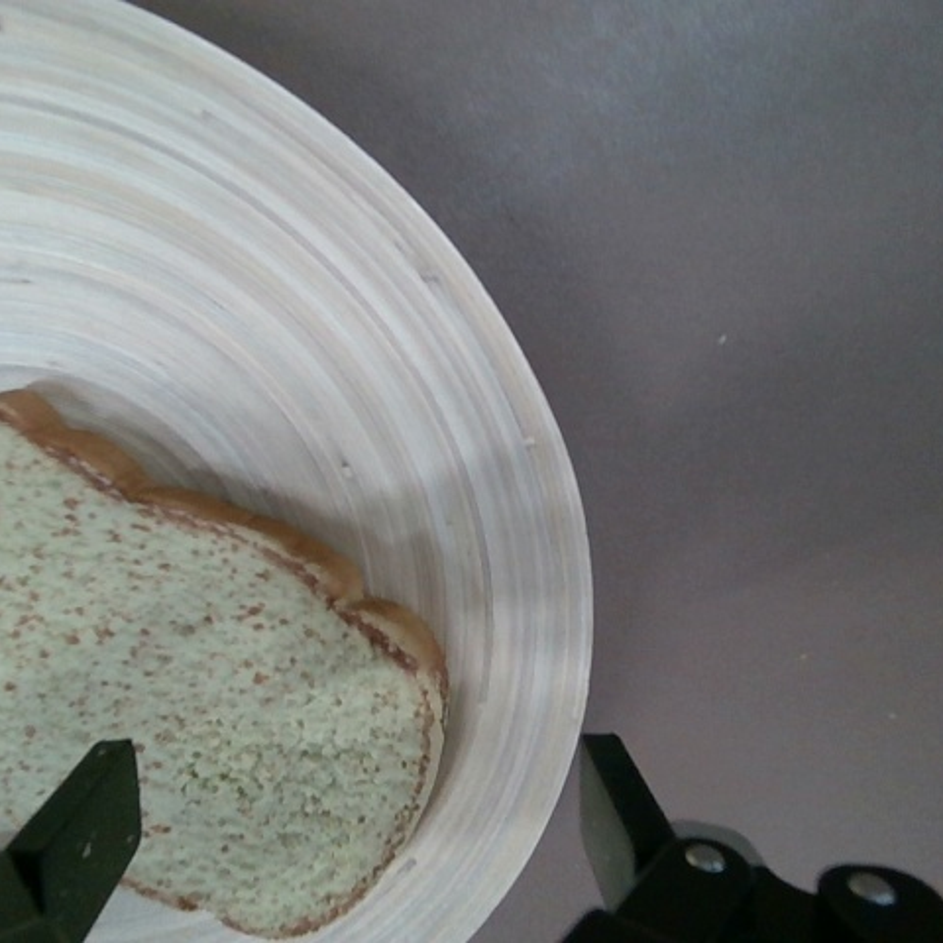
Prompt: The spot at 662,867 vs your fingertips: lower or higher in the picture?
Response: In the picture, the spot at 662,867 appears lower than the fingertips.

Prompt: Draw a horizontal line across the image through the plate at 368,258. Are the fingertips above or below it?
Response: In the image, the fingertips are below the plate at 368,258.

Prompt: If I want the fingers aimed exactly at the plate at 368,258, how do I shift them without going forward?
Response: 2 mm right and 106 mm up should do it.

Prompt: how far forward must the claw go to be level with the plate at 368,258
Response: Roughly 12 mm ahead of the tips.

